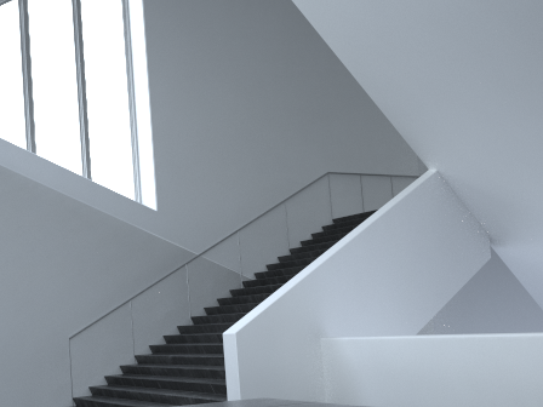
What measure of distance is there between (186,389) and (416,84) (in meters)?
5.92

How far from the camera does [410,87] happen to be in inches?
645

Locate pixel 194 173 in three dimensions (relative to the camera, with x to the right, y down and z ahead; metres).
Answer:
(-1.62, -0.63, 22.62)

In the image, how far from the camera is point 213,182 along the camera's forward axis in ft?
75.4

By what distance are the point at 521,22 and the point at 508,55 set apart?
2.96ft

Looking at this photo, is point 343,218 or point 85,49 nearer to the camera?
point 85,49

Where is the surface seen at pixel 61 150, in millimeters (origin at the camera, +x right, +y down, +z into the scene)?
(-4168, -1050, 21050)

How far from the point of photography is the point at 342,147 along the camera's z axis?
26.0 m

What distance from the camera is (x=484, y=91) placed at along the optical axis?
1499 cm

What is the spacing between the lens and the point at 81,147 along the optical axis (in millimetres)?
21353

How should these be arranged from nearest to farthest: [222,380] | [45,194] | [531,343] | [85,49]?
1. [531,343]
2. [222,380]
3. [45,194]
4. [85,49]

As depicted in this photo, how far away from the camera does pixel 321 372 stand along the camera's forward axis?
603 inches

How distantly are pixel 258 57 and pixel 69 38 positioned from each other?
15.6ft

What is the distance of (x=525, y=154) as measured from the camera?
15.9 meters

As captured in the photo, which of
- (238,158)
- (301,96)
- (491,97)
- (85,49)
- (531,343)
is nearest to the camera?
(531,343)

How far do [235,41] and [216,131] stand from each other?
221 cm

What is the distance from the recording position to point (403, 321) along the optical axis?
56.4ft

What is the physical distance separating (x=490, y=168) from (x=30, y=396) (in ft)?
29.3

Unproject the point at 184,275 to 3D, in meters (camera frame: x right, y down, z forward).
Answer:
(-1.78, 1.48, 22.08)

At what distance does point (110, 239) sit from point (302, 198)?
554 cm

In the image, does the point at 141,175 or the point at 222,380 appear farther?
the point at 141,175

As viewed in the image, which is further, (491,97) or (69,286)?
(69,286)

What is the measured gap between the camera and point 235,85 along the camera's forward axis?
2380 centimetres
